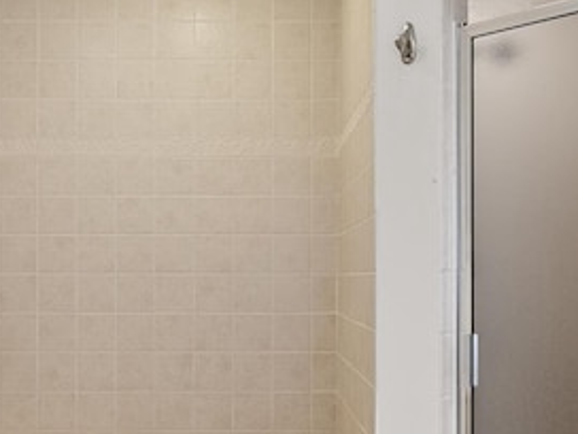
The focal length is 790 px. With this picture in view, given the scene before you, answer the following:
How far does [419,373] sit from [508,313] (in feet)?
0.85

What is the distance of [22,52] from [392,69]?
1.66 metres

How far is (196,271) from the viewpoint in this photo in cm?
300

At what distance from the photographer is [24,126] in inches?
119

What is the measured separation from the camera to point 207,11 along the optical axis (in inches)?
121

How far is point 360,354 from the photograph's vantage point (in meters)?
2.26

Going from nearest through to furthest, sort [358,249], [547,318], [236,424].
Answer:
[547,318]
[358,249]
[236,424]

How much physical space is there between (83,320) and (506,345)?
173cm

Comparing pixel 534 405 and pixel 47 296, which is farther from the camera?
pixel 47 296

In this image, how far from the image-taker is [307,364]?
2985mm

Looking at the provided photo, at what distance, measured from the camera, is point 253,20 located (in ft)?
10.1

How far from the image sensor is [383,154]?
202cm

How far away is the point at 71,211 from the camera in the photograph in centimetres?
301

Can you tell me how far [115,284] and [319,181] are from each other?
868 mm

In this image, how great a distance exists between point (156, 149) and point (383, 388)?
1467 millimetres

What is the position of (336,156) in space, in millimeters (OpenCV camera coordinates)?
(181, -225, 3009)

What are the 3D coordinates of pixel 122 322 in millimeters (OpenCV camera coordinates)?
(-633, 402, 2980)

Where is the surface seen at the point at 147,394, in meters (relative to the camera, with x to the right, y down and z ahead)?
(-0.54, 0.68, 2.96)

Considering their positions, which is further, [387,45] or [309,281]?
[309,281]

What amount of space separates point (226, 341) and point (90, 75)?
114cm

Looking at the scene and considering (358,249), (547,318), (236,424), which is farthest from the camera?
(236,424)

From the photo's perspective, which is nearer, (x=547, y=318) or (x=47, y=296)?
(x=547, y=318)

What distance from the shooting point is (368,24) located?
2.24 m
